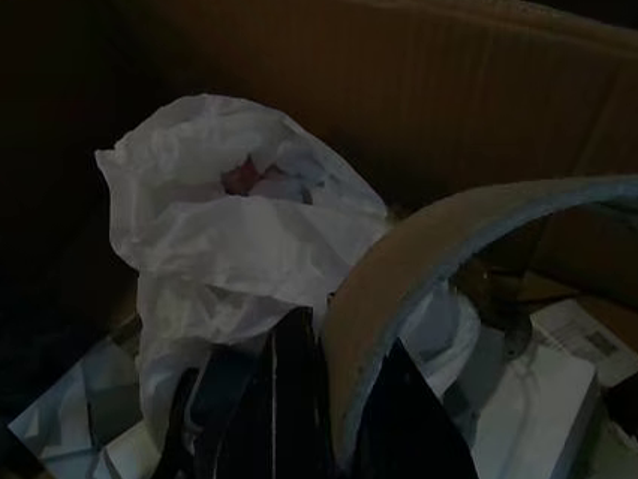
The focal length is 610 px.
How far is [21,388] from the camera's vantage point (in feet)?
1.20

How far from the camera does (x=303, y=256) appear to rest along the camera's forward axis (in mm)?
293

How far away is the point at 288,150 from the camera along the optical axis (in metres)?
0.32

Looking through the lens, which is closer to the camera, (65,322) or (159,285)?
(159,285)

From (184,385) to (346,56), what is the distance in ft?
0.62

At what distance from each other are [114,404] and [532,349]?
235 millimetres

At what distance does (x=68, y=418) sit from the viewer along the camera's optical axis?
346 millimetres

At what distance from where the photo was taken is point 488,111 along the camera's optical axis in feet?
1.00

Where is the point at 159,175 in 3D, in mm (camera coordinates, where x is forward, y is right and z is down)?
(295, -78, -31)

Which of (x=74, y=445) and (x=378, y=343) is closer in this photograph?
(x=378, y=343)

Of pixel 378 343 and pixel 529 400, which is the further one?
pixel 529 400

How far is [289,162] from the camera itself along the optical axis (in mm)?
325

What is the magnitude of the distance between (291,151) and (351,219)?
4.8 cm

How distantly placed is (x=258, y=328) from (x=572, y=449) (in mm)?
165

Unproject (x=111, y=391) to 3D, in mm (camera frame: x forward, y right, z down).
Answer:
(356, -123, 90)

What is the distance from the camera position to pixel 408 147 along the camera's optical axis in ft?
1.16

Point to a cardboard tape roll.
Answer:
(517, 240)

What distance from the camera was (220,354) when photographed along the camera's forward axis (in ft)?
0.94
